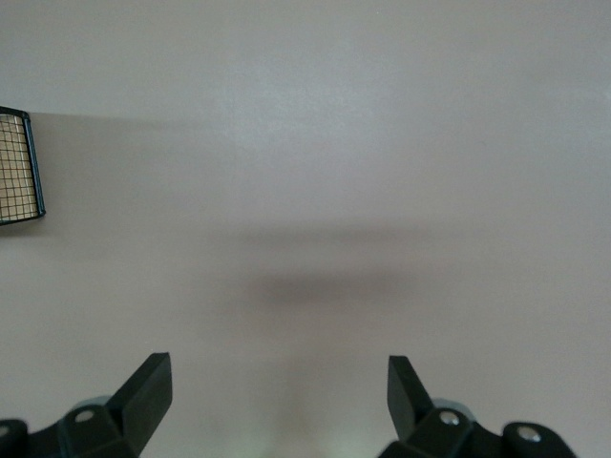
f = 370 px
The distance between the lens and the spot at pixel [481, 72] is 531 mm.
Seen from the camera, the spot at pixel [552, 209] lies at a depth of 566 mm.
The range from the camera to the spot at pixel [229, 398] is 626 mm.
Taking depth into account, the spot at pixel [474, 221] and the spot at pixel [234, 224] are 372 mm apart.
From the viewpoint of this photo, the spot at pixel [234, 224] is 572 mm away.
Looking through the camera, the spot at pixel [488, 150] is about 550 mm away.
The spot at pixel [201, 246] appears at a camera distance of 579 mm.
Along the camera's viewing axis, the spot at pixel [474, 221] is 570 mm out.
